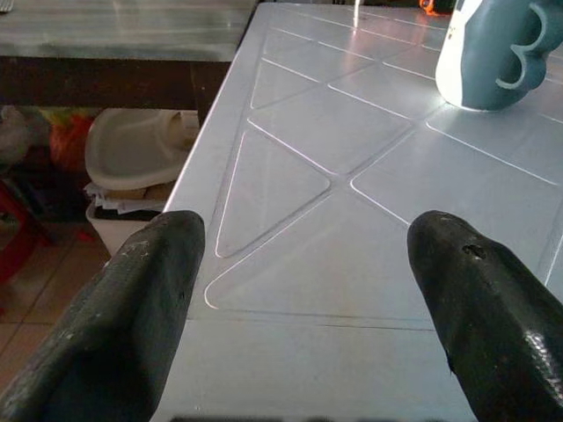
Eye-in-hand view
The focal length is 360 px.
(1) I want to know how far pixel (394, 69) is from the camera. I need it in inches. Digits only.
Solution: 15.4
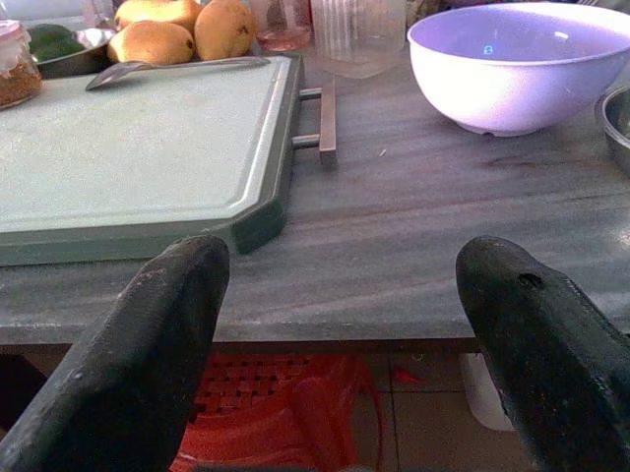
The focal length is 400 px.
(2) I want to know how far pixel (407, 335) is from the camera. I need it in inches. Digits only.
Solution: 7.0
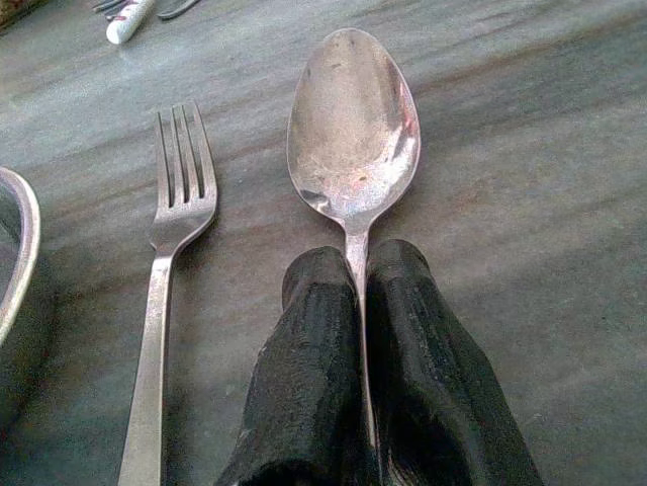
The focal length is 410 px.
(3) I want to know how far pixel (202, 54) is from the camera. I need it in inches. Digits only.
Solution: 8.1
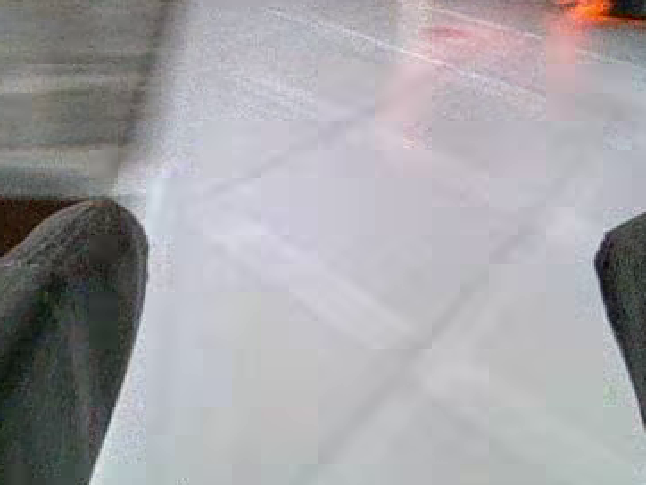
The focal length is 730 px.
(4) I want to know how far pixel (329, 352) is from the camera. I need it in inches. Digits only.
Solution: 8.3
